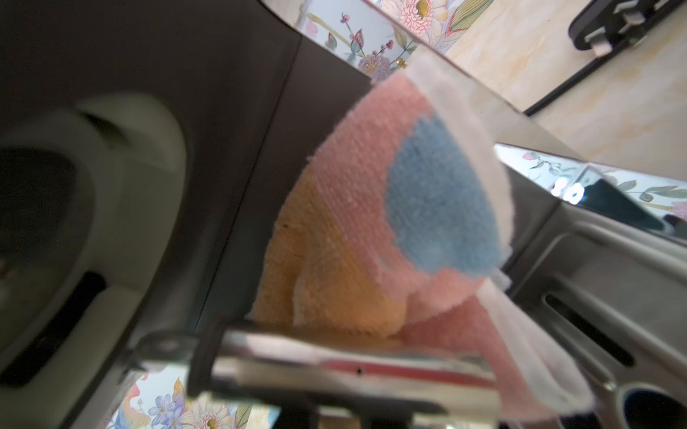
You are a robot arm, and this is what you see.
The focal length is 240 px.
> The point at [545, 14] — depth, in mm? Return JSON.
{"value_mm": 225}
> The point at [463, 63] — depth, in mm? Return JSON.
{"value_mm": 321}
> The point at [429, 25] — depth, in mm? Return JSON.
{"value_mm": 389}
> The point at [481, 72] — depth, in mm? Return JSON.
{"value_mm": 277}
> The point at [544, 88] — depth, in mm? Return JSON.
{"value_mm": 194}
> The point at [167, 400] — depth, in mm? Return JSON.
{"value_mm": 531}
